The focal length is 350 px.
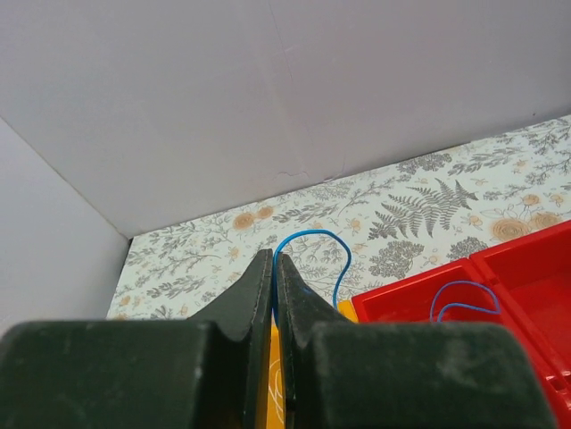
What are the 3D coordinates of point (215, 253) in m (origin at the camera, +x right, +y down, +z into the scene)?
(-0.103, 0.058, 0.576)

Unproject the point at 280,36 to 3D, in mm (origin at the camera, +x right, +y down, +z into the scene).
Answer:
(3, -225, 433)

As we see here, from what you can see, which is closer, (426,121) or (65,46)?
(65,46)

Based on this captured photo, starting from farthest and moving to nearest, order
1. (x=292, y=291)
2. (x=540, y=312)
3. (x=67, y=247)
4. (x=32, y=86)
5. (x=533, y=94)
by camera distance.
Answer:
1. (x=67, y=247)
2. (x=533, y=94)
3. (x=32, y=86)
4. (x=540, y=312)
5. (x=292, y=291)

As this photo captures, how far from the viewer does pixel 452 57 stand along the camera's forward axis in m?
0.458

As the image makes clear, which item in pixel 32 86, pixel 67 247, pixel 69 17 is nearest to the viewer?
pixel 69 17

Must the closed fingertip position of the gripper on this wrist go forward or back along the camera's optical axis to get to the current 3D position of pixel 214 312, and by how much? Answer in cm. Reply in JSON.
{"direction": "back", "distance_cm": 6.8}

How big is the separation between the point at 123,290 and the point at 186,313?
151mm

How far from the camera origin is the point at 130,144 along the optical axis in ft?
1.762

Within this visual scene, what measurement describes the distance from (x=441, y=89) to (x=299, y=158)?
22.7 centimetres

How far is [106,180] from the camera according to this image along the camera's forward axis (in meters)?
0.588

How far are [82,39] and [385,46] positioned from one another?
0.381 metres

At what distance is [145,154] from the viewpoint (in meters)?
0.550

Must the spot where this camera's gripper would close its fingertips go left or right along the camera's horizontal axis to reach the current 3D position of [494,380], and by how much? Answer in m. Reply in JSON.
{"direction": "right", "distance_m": 0.020}

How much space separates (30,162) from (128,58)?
234mm

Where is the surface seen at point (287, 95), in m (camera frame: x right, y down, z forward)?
(0.013, -0.170, 0.487)

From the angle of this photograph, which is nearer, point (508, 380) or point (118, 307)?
point (508, 380)

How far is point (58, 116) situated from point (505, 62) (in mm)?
628

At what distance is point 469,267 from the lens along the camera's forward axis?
327 mm

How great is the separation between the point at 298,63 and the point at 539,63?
1.073ft

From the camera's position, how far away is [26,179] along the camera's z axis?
0.514 meters

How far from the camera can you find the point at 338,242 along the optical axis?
0.503m

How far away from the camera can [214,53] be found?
17.49 inches

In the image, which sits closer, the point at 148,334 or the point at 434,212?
the point at 148,334

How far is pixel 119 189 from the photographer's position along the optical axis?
1.976 feet

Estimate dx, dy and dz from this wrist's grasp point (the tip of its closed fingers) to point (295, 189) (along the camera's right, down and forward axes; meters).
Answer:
(0.032, -0.068, 0.462)

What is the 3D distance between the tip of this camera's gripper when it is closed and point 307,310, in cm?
6.7
